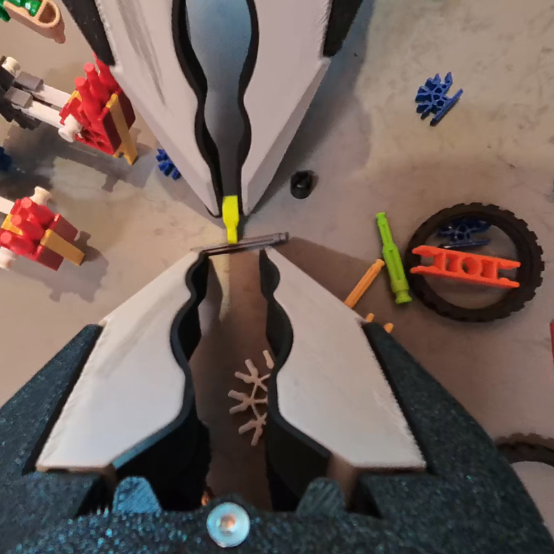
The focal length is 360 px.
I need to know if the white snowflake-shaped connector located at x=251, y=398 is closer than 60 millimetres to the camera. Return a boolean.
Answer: False
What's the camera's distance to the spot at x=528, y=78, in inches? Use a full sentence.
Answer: Looking through the camera, the spot at x=528, y=78 is about 6.6 inches away.
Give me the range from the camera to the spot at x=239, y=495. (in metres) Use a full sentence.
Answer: From the viewpoint of this photo, the spot at x=239, y=495 is 0.134 metres away.
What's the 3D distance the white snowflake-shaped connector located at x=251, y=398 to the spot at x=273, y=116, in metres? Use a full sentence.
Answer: Measured point to point, the white snowflake-shaped connector located at x=251, y=398 and the spot at x=273, y=116 are 0.099 metres apart.
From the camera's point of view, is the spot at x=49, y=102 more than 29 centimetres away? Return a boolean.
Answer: False
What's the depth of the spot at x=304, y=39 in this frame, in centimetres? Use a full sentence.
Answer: The camera sees the spot at x=304, y=39 at a depth of 10.2 centimetres.
